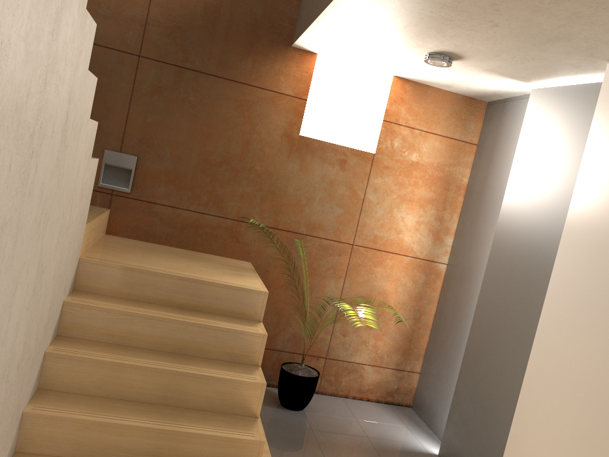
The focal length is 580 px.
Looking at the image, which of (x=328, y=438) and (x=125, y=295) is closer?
(x=125, y=295)

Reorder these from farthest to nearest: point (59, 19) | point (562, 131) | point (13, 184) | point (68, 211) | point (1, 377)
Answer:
point (562, 131)
point (68, 211)
point (1, 377)
point (59, 19)
point (13, 184)

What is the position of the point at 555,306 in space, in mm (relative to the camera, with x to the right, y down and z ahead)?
(1274, 399, 2933)

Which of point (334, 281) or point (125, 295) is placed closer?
point (125, 295)

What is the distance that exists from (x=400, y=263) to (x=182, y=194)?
1.76 m

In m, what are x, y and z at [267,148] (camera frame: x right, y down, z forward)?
(-0.27, -0.58, 4.25)

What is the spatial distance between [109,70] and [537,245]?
3.01m

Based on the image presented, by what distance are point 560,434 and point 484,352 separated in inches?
39.0

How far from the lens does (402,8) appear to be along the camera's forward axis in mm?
2869

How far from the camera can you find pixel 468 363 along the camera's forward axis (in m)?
3.79

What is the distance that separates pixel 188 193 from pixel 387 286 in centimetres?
169

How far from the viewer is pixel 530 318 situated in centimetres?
338

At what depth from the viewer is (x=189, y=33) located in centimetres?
405

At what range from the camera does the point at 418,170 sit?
14.8 ft

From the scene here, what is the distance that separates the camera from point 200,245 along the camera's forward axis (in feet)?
13.9

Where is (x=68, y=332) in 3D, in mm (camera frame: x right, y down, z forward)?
(-1184, 522, 2914)

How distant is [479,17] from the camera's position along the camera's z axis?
2.76m

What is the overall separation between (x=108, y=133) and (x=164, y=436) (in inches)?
89.4

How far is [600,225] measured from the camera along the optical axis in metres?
2.74

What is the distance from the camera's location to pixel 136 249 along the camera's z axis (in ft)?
12.4

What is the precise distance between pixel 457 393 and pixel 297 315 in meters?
1.31

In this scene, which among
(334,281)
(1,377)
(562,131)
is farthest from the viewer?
(334,281)

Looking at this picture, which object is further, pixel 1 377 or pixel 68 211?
pixel 68 211
